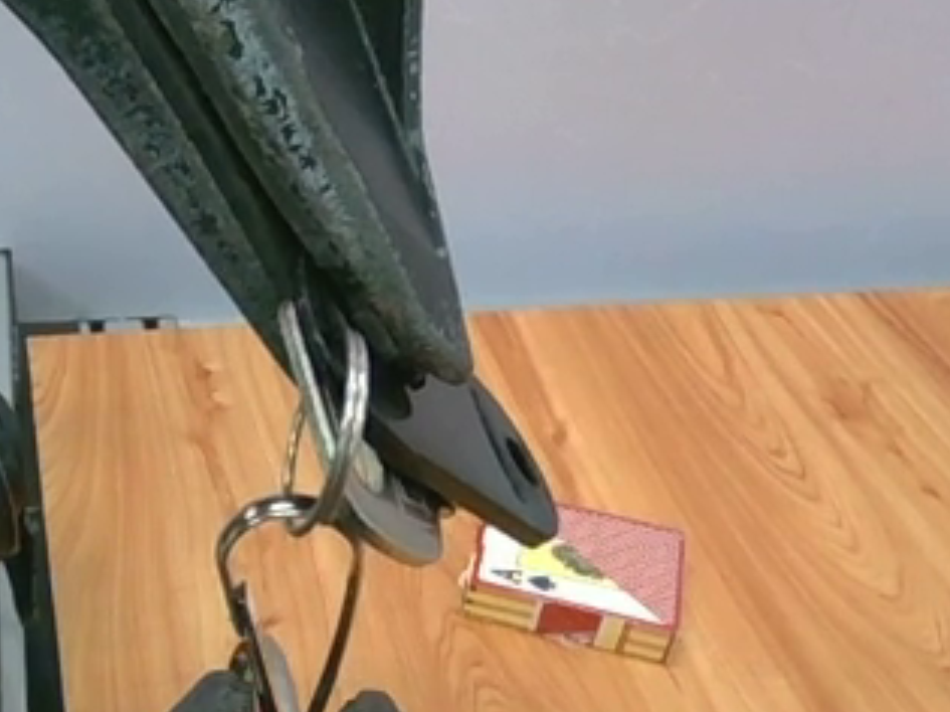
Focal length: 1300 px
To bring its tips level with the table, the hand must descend 290 mm.
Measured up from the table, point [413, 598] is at 0 mm.
